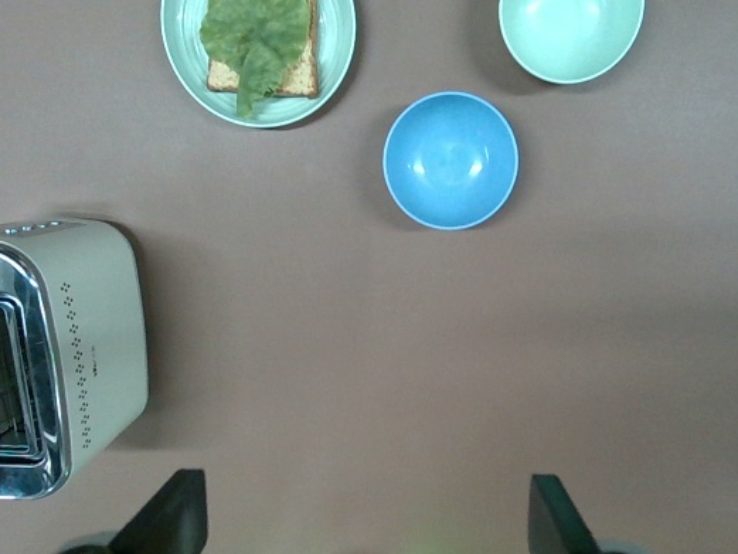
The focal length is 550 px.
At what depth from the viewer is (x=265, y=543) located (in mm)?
724

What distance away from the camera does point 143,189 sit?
25.22 inches

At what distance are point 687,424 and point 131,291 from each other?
0.673 m

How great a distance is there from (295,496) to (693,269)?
0.558m

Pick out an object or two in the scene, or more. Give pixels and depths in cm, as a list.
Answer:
- toaster (87, 362): 54.6 cm

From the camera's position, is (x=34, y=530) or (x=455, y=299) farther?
(x=34, y=530)

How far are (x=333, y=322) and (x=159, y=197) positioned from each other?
243mm

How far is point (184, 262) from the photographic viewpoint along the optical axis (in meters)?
0.655

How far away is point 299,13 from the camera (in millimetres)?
555

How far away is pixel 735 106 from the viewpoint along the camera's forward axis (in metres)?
0.560

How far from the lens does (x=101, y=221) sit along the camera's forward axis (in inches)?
24.80

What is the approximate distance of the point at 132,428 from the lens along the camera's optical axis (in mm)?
706

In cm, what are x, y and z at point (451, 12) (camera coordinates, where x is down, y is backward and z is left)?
(-27.4, -57.2, -8.6)

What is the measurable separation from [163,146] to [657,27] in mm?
542

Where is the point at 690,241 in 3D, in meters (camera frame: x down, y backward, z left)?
(-0.040, -0.592, -0.360)

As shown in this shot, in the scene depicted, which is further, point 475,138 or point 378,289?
point 378,289

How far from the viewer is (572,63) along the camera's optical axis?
551 millimetres

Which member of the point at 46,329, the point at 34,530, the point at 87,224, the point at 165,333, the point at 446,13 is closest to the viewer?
the point at 46,329
